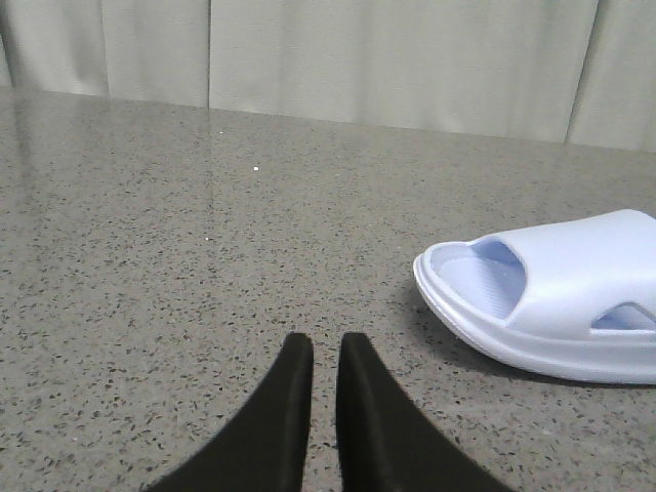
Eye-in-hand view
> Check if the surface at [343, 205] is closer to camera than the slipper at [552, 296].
no
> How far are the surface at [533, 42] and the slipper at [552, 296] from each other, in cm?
44.5 cm
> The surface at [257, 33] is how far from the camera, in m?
0.574 m
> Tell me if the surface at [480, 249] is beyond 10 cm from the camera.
yes
